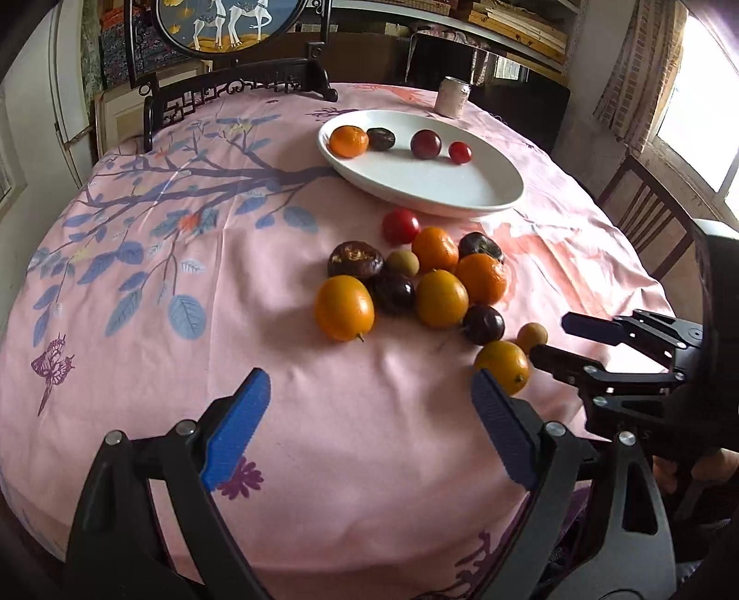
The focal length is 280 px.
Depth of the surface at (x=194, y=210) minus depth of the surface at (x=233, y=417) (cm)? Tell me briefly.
15.6cm more distance.
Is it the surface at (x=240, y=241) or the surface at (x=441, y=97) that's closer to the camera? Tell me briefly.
Pretty sure it's the surface at (x=240, y=241).
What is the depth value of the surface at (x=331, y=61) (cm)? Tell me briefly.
Looks like 89.5cm.
